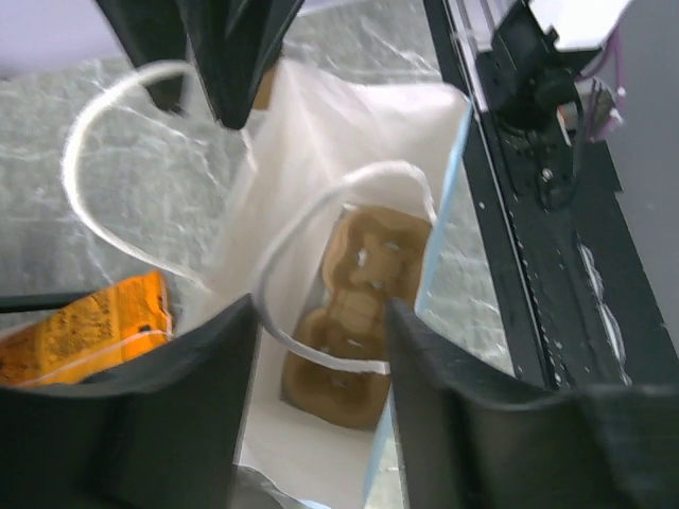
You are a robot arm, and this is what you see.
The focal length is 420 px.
Prompt: Nearer to camera: point [651, 70], or point [225, 376]?
Response: point [225, 376]

Prompt: Tell me how far into the scene point [315, 246] sits, measured from the camera. In mm, please.
Response: about 433 mm

Prompt: Taking point [564, 160] as the closer one, how much farther is point [22, 187], in mm?
Response: about 113 mm

Prompt: Are the camera and point [16, 314] separated by more than 850 mm?
Response: no

Prompt: How far away does point [230, 104] sit from the point where this was shot, in mm?
Response: about 158 mm

